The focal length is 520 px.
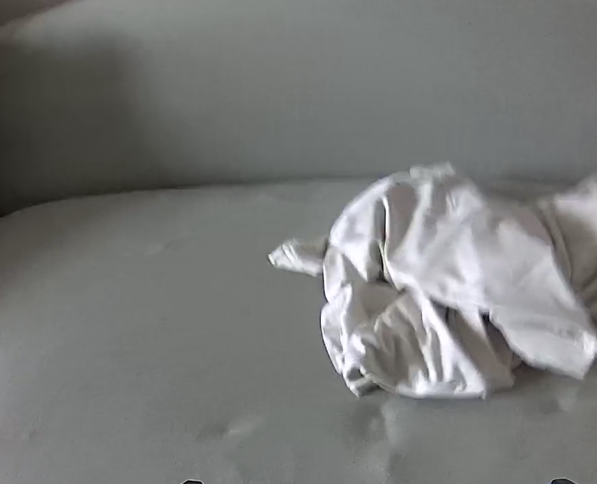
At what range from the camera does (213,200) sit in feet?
1.871

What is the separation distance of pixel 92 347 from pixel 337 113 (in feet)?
1.166

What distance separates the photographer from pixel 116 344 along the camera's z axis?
1.326 ft

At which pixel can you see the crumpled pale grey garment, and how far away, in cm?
[462, 289], 34.2 cm

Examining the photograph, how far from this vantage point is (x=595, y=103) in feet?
1.693

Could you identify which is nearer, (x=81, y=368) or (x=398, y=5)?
(x=81, y=368)

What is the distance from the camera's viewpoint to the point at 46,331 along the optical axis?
430 mm

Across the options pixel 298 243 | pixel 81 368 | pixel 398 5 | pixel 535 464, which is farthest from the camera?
pixel 398 5

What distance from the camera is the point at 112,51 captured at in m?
0.602

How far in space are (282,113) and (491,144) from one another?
23.7cm

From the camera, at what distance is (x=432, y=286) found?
14.06 inches

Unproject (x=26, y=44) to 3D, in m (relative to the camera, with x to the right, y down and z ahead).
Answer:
(-0.384, -0.296, 0.622)

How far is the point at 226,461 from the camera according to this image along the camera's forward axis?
0.304m

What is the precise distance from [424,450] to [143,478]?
0.599ft

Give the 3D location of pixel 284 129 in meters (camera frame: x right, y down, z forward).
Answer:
(-0.019, -0.131, 0.591)

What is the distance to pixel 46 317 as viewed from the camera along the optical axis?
447 millimetres

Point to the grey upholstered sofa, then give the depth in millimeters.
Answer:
[100, 358], 393 millimeters

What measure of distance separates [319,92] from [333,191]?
12.0cm

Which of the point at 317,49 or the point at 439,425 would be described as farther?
the point at 317,49
